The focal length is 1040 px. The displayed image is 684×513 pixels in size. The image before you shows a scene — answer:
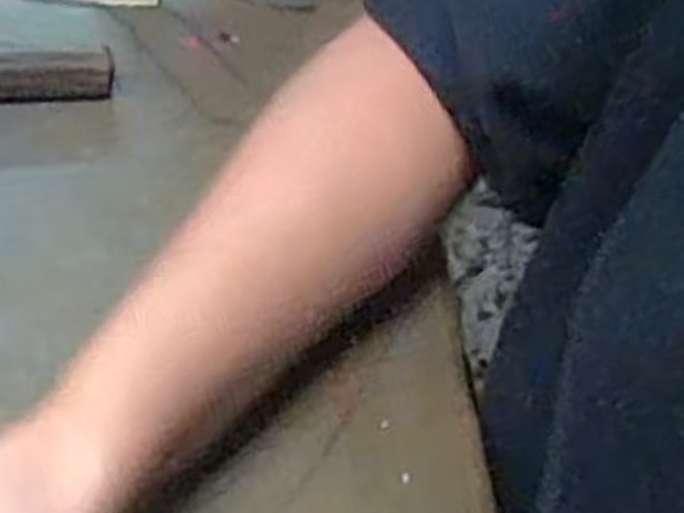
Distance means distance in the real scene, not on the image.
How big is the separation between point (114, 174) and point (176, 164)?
27 millimetres

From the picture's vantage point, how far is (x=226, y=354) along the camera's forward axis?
0.288 metres

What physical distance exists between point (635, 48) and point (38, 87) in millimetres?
259

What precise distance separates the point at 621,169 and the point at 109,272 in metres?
0.186

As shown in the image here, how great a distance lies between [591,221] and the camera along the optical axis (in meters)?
0.317

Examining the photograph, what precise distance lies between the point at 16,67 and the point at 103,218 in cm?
8.6

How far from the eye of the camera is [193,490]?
0.329m

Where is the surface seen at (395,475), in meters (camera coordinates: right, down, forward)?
(0.017, 0.071, 0.347)

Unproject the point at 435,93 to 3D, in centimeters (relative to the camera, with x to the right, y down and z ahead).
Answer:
(3.0, -5.3, 34.4)

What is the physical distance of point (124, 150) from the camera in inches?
17.31

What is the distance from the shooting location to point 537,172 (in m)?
0.330

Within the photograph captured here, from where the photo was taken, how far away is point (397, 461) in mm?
351

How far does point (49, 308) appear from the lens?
0.369 m

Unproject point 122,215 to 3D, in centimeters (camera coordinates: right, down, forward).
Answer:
(-8.8, -1.6, 41.2)

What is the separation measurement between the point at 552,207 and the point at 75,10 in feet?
0.935

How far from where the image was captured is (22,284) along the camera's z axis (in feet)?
1.228

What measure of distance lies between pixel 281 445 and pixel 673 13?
0.583 ft

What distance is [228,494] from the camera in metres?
0.330
